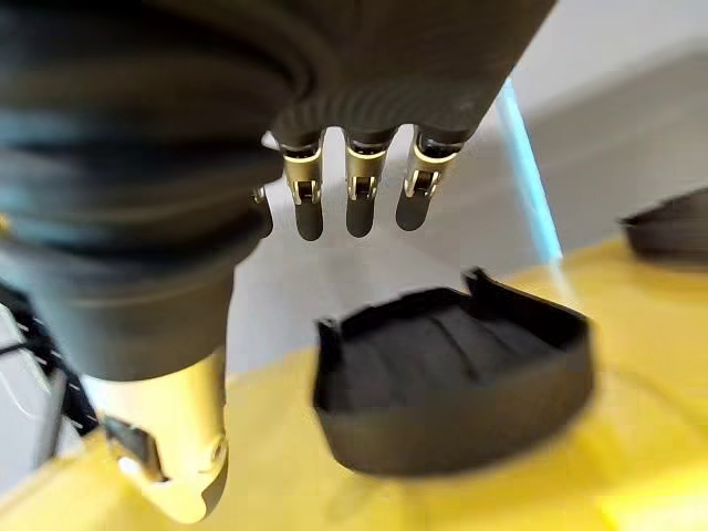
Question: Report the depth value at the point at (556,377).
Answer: 6.8 inches

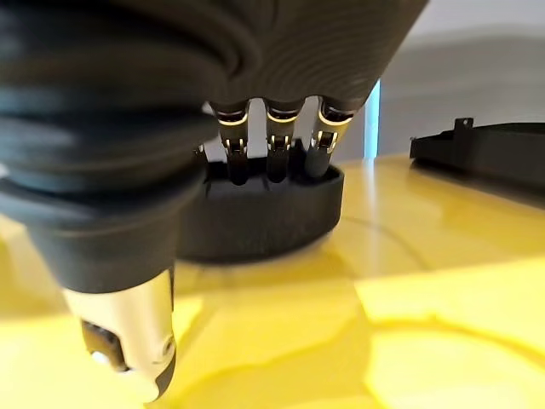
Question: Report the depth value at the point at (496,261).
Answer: 6.0 inches

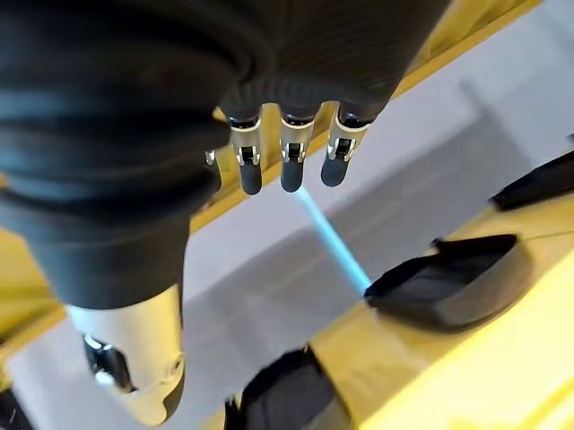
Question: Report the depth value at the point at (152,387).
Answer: 3.1 inches

